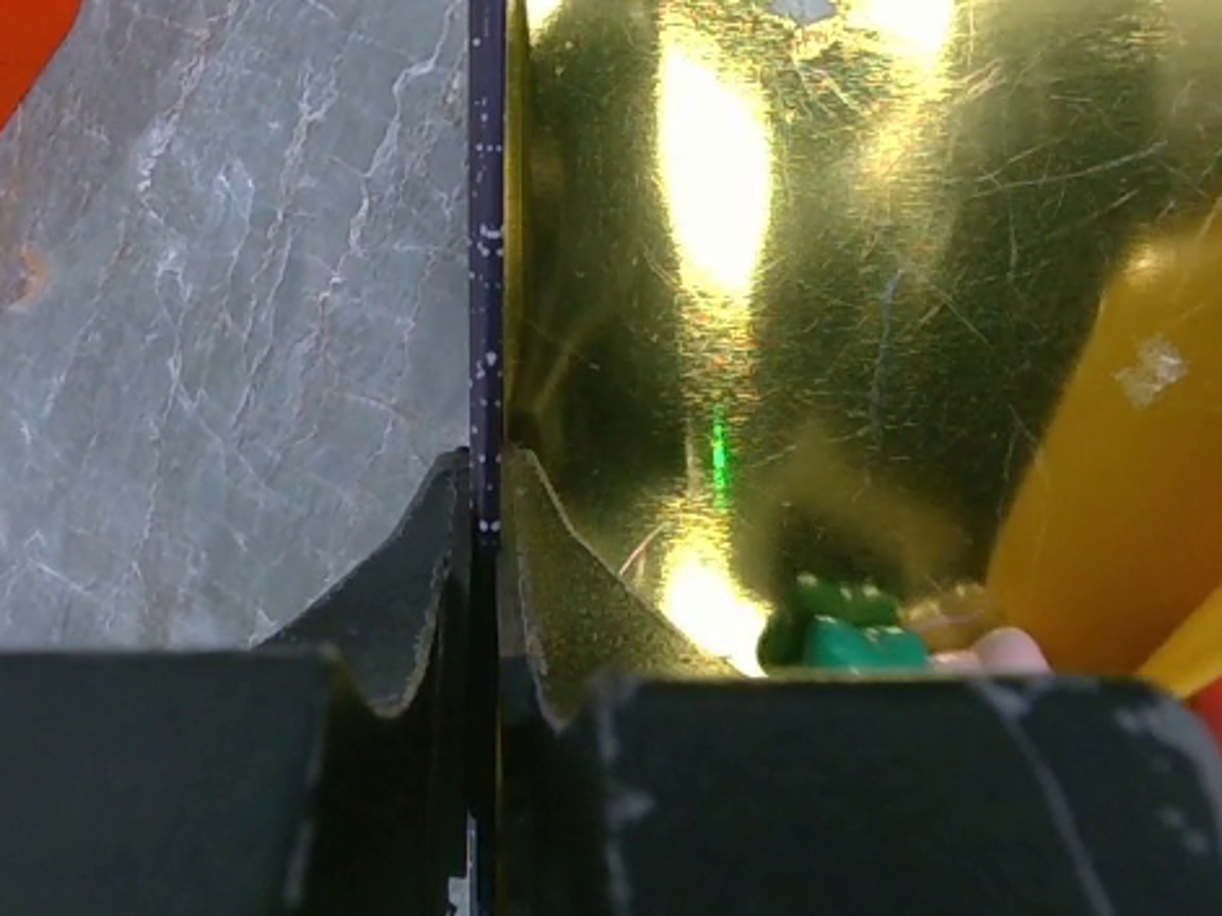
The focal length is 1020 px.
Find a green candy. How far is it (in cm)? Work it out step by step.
Pixel: (839, 647)
Endpoints: (808, 641), (927, 653)
Apparent span = sqrt((927 - 808)^2 + (653 - 641)^2) = 120 px
Actual span ≈ 2.1 cm
Distance from the camera = focal length * actual span / apparent span = 1020 * 2.1 / 120 = 17.9 cm
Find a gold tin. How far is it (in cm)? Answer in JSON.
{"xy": [914, 110], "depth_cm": 16.9}
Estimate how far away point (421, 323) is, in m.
0.24
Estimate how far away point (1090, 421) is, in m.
0.17
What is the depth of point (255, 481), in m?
0.27
